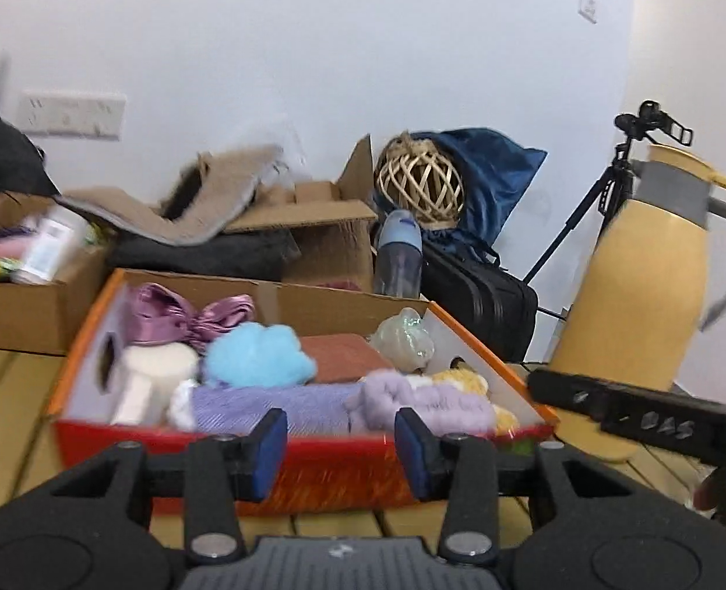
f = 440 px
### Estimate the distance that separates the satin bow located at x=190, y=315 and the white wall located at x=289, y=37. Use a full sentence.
Between the satin bow located at x=190, y=315 and the white wall located at x=289, y=37, the distance is 72.4cm.

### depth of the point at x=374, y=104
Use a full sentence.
The range from the camera to the point at x=374, y=104 is 92.8cm.

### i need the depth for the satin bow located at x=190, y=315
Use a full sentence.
Along the camera's viewing axis, the satin bow located at x=190, y=315 is 36.9cm out.

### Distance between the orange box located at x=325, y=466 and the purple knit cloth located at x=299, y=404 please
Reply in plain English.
Straight-line distance, the orange box located at x=325, y=466 to the purple knit cloth located at x=299, y=404: 5.8cm.

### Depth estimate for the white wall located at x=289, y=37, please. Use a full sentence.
The range from the camera to the white wall located at x=289, y=37 is 81.0cm.

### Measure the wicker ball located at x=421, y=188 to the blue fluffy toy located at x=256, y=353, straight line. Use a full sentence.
The Euclidean distance from the wicker ball located at x=421, y=188 to the blue fluffy toy located at x=256, y=353 measures 63.1cm.

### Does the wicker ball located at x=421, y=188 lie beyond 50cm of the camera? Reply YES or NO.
YES

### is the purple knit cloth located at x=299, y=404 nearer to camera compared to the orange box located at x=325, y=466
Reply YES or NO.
NO

